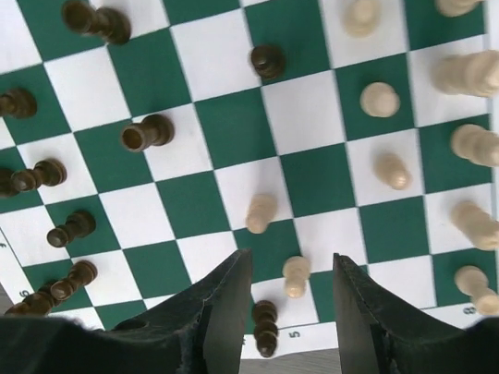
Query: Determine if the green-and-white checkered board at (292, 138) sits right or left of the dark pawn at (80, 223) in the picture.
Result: right
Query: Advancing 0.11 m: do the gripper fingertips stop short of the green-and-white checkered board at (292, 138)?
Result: no
